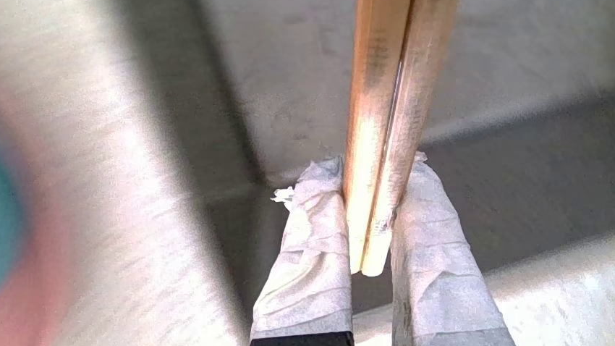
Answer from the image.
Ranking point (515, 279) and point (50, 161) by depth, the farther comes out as point (515, 279).
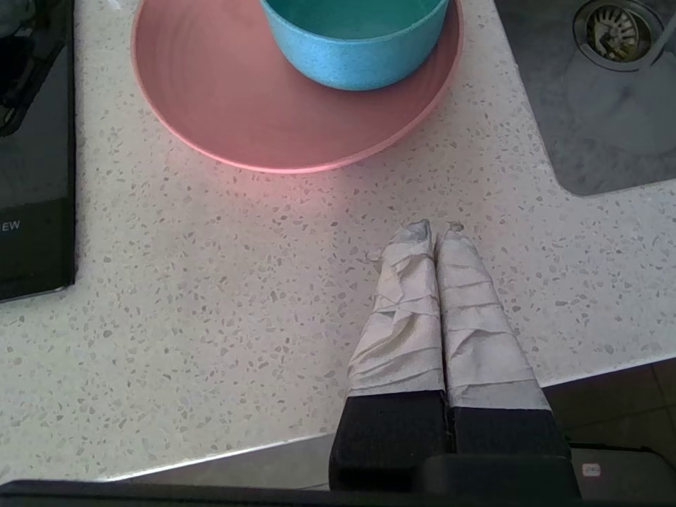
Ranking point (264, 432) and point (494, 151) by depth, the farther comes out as point (494, 151).
